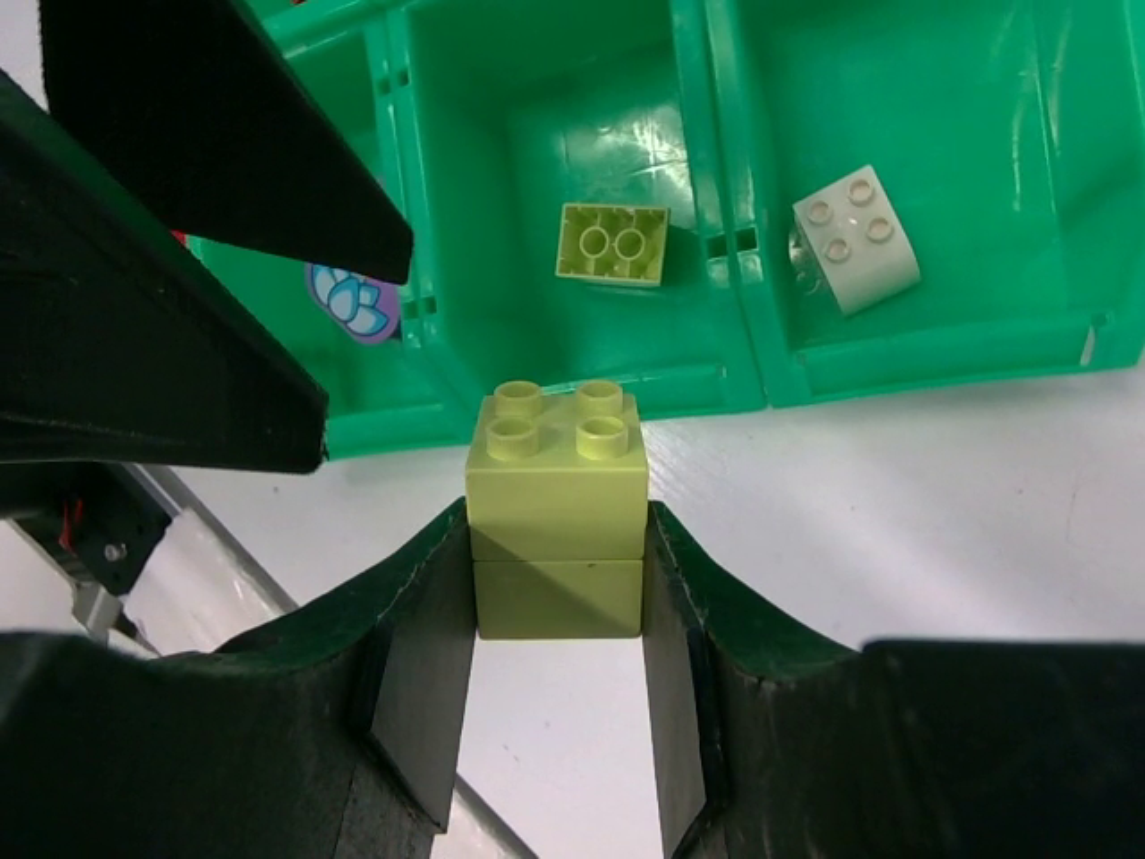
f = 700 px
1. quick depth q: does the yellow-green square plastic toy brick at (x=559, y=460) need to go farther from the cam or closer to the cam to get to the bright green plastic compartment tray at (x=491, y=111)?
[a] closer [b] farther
b
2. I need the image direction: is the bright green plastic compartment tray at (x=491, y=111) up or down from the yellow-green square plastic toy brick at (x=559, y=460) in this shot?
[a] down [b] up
b
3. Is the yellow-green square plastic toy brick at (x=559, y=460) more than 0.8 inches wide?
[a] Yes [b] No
a
